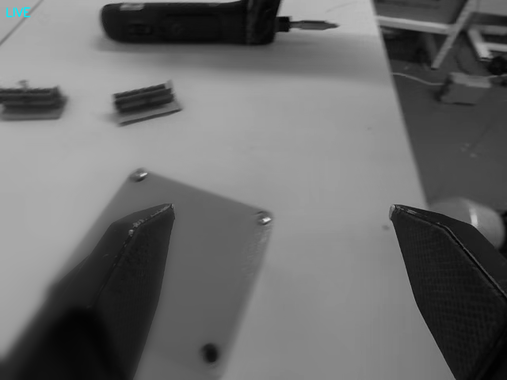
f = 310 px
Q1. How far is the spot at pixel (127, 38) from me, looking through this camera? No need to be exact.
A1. 0.30 metres

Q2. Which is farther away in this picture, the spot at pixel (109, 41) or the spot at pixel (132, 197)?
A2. the spot at pixel (109, 41)

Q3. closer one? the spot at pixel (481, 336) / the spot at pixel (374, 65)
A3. the spot at pixel (481, 336)

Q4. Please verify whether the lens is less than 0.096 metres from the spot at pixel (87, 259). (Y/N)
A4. Y

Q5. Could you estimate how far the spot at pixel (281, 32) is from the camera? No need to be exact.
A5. 0.33 metres

